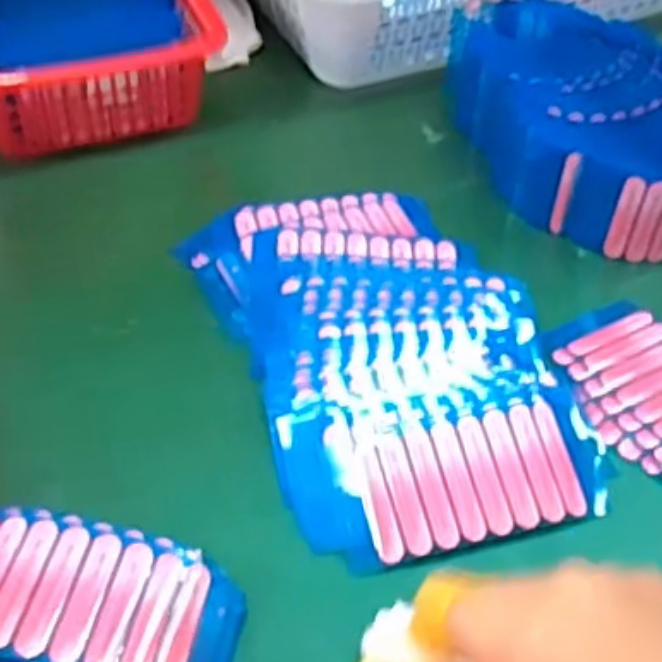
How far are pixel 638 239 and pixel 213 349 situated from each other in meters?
0.23

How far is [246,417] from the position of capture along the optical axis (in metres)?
0.42

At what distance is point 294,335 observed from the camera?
0.45 m

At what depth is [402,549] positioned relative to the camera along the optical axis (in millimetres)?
379

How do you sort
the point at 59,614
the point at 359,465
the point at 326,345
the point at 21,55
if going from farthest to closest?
1. the point at 21,55
2. the point at 326,345
3. the point at 359,465
4. the point at 59,614

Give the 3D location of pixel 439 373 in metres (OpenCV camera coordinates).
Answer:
(0.049, 0.019, 0.425)

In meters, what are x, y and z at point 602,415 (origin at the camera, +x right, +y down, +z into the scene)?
(0.126, 0.040, 0.438)

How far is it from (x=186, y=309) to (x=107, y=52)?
17.0cm

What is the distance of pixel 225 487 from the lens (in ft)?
1.33

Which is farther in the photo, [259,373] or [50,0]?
[50,0]

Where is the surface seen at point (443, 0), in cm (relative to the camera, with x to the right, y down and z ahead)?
(6.8, -20.0, 59.5)

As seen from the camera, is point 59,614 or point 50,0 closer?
point 59,614

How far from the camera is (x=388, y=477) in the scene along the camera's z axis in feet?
1.29

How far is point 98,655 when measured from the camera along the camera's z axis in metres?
0.31

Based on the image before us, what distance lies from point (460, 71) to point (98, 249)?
0.24 metres

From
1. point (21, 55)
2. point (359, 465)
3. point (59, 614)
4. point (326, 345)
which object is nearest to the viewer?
point (59, 614)

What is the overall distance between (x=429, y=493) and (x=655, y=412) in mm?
123

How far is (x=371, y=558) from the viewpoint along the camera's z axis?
37.9 cm

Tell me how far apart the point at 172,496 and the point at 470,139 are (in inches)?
11.86

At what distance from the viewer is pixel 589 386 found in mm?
448

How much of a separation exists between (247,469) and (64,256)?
180mm

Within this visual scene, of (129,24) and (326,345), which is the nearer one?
(326,345)

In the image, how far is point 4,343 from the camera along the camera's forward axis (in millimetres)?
465
